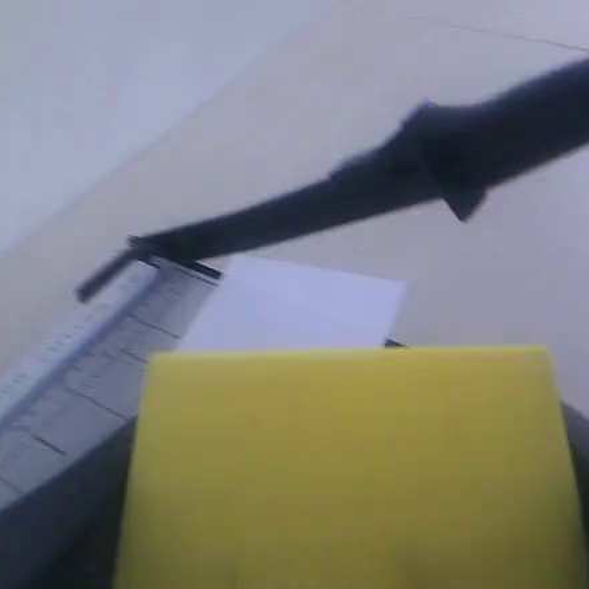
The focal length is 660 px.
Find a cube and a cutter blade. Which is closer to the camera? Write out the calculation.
Cube: at (346, 497), depth ≈ 8.9 cm
Cutter blade: at (487, 141), depth ≈ 21.4 cm
Compare the depths: 8.9 < 21.4
Answer: cube
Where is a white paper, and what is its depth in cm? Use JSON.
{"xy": [306, 305], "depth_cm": 35.5}
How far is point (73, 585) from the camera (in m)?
0.082
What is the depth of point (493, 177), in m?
0.222
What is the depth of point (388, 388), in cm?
10.0
